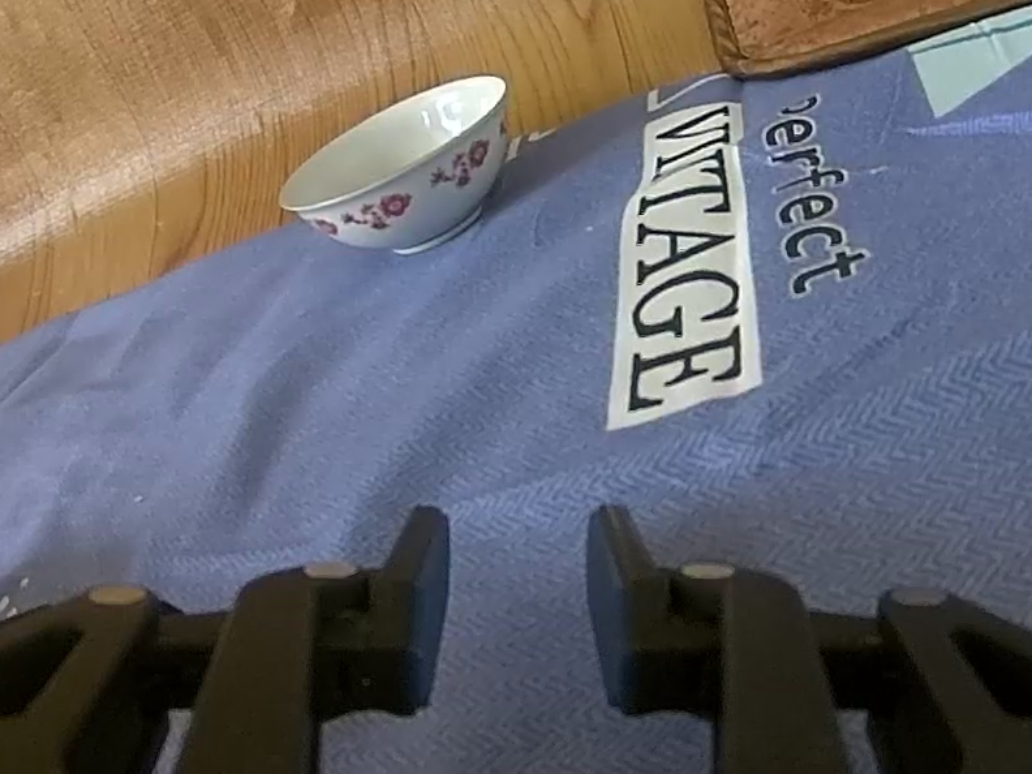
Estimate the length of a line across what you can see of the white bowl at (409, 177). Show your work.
Physical span: about 7.3 cm
Edge pixels: (309, 223), (505, 134)
Apparent span = sqrt((505 - 309)^2 + (223 - 134)^2) = 215 px
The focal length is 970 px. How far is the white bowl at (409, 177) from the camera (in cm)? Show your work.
Depth = focal length * physical span / apparent span = 970 * 7.3 / 215 = 32.9 cm
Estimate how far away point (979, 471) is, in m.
0.143
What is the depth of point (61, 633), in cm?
7.8
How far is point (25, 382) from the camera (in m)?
0.424
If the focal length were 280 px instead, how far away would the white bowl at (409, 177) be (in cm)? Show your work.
Depth = focal length * physical span / apparent span = 280 * 7.3 / 215 = 9.5 cm
